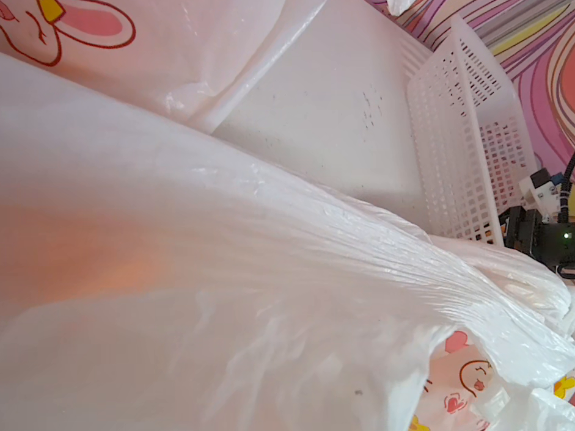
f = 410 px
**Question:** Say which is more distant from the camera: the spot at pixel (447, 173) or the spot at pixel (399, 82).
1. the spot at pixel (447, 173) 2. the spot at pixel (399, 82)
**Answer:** 2

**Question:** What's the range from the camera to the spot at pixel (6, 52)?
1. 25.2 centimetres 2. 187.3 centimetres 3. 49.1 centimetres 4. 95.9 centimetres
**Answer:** 1

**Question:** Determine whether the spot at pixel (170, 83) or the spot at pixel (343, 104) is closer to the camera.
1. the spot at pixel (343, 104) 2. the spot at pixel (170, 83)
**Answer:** 2

